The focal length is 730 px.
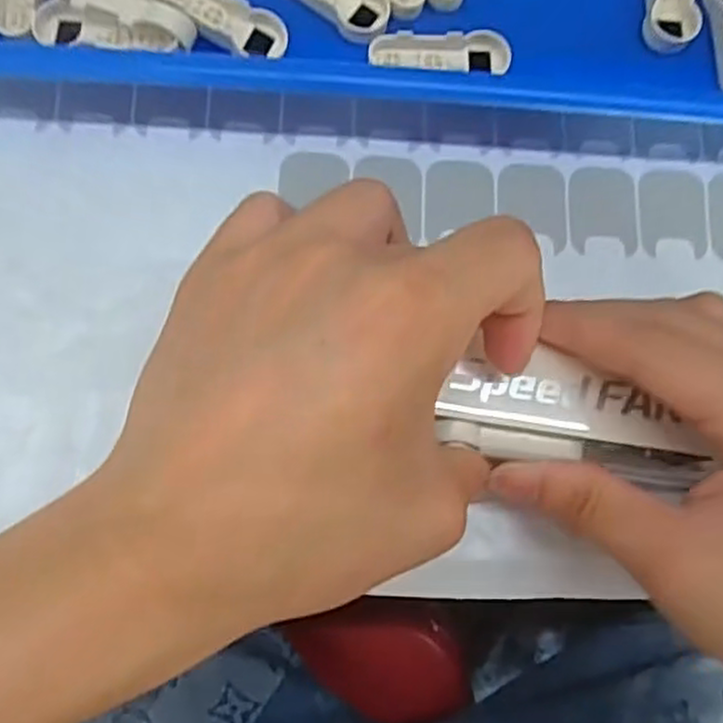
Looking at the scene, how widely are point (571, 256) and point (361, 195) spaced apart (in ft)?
0.340

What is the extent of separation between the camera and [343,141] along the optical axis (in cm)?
26.4

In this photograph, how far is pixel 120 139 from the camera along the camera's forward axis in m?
0.259

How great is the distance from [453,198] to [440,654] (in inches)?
13.72

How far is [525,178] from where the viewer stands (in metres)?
0.268

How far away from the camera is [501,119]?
271 millimetres

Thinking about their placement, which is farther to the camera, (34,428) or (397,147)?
(397,147)

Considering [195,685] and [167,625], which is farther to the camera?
[195,685]

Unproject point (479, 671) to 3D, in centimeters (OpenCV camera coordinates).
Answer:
(9.9, 25.9, 61.0)

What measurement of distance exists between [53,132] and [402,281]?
0.170 m

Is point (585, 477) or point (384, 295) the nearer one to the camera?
point (384, 295)

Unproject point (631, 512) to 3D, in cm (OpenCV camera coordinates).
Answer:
(7.4, 4.1, 20.1)

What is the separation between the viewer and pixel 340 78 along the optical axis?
26.7cm

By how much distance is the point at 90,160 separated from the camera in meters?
0.257

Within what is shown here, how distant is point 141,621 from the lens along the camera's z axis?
5.67 inches

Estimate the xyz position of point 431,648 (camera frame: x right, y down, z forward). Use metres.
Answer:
(0.048, 0.196, 0.499)

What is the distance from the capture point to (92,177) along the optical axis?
0.256m

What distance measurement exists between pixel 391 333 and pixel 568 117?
0.544ft

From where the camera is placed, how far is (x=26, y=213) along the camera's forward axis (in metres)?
0.252

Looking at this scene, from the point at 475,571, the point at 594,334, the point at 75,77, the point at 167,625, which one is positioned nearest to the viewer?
the point at 167,625

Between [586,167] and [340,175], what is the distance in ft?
0.298

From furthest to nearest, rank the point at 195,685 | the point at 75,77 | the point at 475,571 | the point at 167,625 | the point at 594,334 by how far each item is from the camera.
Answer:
the point at 195,685 → the point at 75,77 → the point at 475,571 → the point at 594,334 → the point at 167,625

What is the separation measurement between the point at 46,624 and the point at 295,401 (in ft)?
0.210
